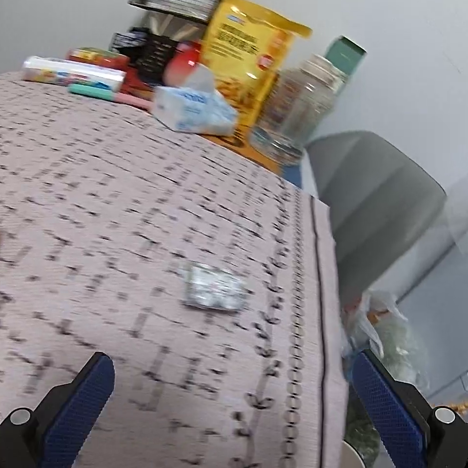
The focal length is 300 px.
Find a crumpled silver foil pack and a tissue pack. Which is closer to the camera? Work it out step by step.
Crumpled silver foil pack: pixel (215, 287), depth ≈ 21.0 cm
Tissue pack: pixel (193, 109), depth ≈ 42.3 cm
Compare the depths: 21.0 < 42.3
Closer: crumpled silver foil pack
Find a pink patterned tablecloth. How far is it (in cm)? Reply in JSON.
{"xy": [86, 177], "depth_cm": 26.6}
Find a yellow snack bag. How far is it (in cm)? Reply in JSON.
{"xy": [247, 50], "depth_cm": 51.9}
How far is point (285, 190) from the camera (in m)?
0.464
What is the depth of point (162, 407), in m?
0.157
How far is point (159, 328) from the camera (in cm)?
19.5
